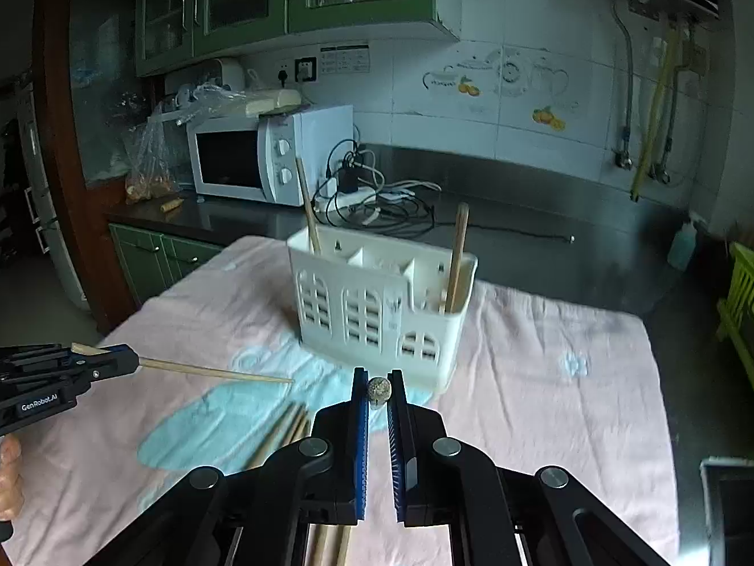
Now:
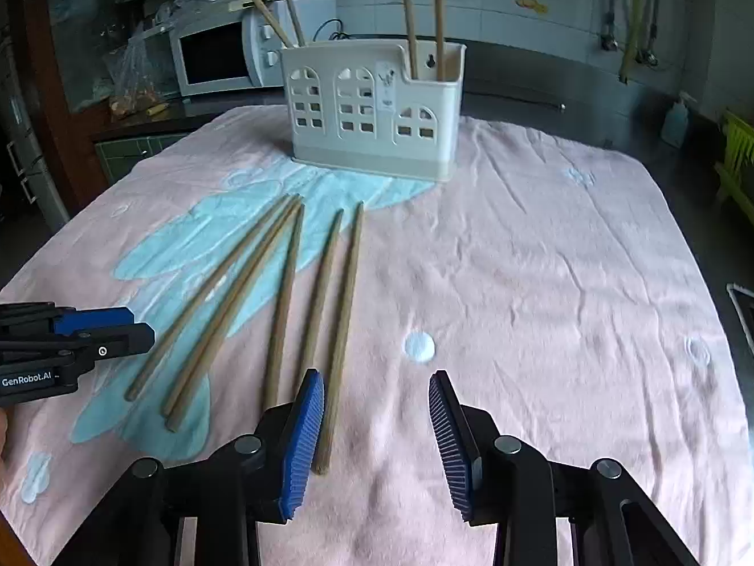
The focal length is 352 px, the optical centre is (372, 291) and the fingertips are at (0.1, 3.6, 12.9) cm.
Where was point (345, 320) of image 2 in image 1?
[343, 553]
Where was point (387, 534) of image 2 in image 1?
out of view
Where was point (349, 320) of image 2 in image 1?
[346, 552]
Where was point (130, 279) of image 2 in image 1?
[154, 467]
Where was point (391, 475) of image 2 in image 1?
out of view
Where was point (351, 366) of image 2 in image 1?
out of view
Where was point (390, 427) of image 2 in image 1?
out of view
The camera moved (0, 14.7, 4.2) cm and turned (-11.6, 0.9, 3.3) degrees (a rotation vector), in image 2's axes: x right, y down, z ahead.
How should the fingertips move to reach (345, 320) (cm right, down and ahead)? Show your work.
In image 1: (343, 553)
Lens distortion: too large to triangulate
Estimated depth ≈ 22.2 cm
Right of the camera = (x - centre x) × depth / focal length = (345 - 372) × 22.2 / 352 = -1.7 cm
Down from the camera = (y - centre y) × depth / focal length = (320 - 291) × 22.2 / 352 = 1.8 cm
From the fingertips = (right, down, depth) - fingertips = (-1.7, 1.8, 22.2) - (0.1, 3.6, 12.9) = (-1.8, -1.8, 9.3) cm
Between the fingers? no
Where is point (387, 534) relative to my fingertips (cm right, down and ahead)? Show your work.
In image 1: out of view, so can't triangulate
Estimated depth ≈ 13.4 cm
Right of the camera ≈ 0.7 cm
Down from the camera ≈ 11.2 cm
From the fingertips = (right, down, depth) - fingertips = (0.7, 11.2, 13.4) - (0.1, 3.6, 12.9) = (0.6, 7.6, 0.5) cm
Between the fingers? no
